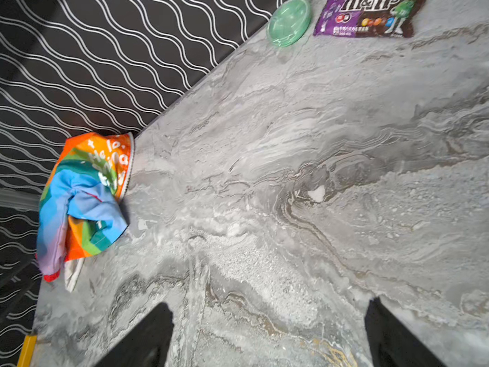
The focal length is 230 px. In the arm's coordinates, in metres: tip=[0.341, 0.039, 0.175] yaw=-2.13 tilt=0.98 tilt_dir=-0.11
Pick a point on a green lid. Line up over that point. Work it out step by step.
Green lid: pixel (287, 21)
Going straight down, the gripper lands at: (358, 294)
Offset right in the picture ≈ -0.044 m
Offset up in the picture ≈ 0.353 m
Picture right, in the arm's axes = (cos(yaw), sin(yaw)) = (cos(-2.13), sin(-2.13)) = (-0.531, -0.848)
Picture up, in the arm's axes = (-sin(yaw), cos(yaw)) = (0.848, -0.531)
Move = offset right * picture right + offset up * picture up = -0.044 * (-0.531, -0.848) + 0.353 * (0.848, -0.531) = (0.323, -0.150) m
Target = tip + move = (0.341, 0.039) + (0.323, -0.150) = (0.664, -0.111) m
Length of the move = sqrt(0.323^2 + (-0.150)^2) = 0.356 m
Lined up before the move (within 0.02 m)? 0.356 >= 0.02, so no
